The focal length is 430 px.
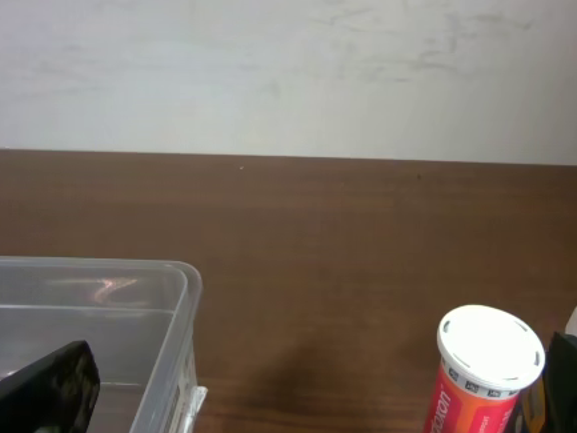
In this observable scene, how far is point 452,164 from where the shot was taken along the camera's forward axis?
604 mm

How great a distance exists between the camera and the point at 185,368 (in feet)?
0.750

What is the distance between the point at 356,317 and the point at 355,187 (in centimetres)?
23.6

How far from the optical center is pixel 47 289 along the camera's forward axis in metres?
0.253

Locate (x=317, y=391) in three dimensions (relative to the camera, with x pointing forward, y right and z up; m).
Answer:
(0.289, 0.020, -0.116)

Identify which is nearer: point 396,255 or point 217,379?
point 217,379

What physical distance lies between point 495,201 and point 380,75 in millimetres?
226

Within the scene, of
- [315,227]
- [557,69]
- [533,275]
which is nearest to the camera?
[533,275]

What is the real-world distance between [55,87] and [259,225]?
15.19 inches

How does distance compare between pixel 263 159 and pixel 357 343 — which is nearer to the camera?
pixel 357 343

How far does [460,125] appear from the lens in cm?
60.5

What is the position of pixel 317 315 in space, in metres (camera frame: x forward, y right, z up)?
(0.350, 0.024, -0.079)

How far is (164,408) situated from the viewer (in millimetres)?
176

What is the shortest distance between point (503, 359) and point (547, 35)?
1.828ft

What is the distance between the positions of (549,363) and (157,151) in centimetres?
63.5

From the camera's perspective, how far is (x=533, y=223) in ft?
1.532

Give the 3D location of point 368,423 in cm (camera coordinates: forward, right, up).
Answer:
(26.8, 5.0, -12.8)

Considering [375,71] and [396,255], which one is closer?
[396,255]

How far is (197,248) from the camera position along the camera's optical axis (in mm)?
433

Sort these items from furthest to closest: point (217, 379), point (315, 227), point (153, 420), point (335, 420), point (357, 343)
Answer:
1. point (315, 227)
2. point (357, 343)
3. point (217, 379)
4. point (335, 420)
5. point (153, 420)

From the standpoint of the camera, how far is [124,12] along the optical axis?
1.850 ft

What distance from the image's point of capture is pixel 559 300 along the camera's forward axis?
0.361 metres

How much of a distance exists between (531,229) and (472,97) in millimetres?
220
